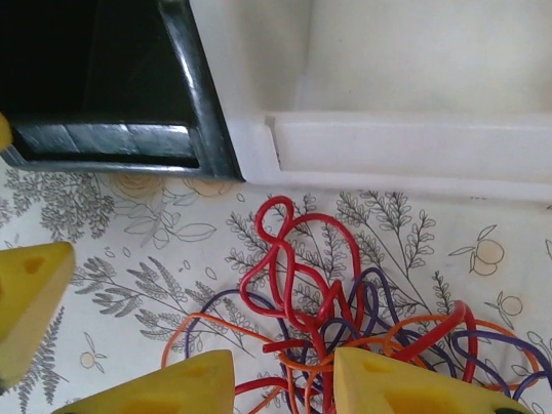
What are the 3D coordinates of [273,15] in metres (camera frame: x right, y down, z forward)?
(-0.001, -0.064, 0.134)

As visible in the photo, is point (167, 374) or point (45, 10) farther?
point (45, 10)

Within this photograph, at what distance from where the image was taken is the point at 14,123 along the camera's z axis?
17.1 cm

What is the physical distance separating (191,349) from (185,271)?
36mm

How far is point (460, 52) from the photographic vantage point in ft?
0.509

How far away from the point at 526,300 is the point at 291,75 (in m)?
0.120

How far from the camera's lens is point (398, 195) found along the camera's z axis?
15.9 cm

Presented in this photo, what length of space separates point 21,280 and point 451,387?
102 mm

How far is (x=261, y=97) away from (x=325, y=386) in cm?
10.9

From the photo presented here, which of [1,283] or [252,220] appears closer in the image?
[1,283]

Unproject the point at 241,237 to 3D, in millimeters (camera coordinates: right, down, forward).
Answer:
(-15, 14, 179)

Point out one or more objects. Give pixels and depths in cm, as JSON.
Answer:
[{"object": "white tray", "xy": [409, 52], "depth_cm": 16.1}, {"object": "black bin", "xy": [72, 52], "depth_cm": 20.6}]

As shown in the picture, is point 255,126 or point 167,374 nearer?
point 167,374

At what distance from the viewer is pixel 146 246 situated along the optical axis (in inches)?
7.66

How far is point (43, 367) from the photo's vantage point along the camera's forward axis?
20.6 cm

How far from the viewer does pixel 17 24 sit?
178 mm

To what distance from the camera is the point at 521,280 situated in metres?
0.142

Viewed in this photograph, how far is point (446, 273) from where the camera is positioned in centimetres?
15.0
